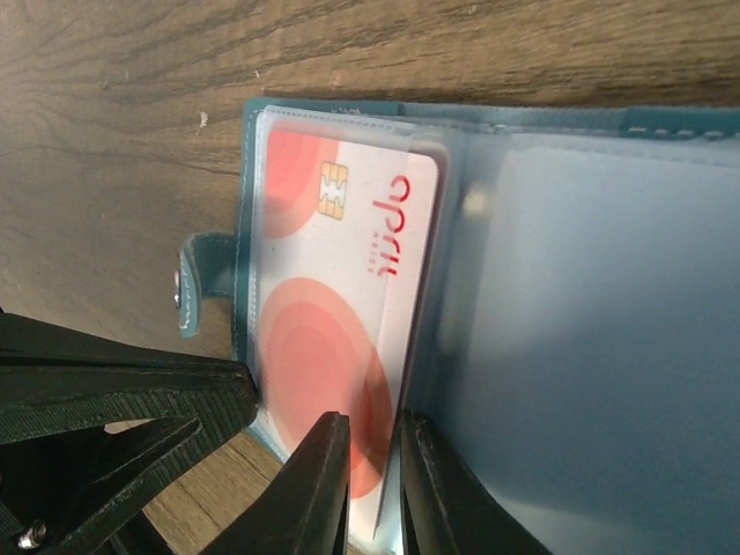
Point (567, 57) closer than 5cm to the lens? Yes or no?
No
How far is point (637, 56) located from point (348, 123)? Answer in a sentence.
The actual distance between point (637, 56) and point (348, 123) is close to 5.3cm.
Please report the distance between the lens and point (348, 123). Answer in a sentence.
The range from the camera to point (348, 123) is 9.5cm.
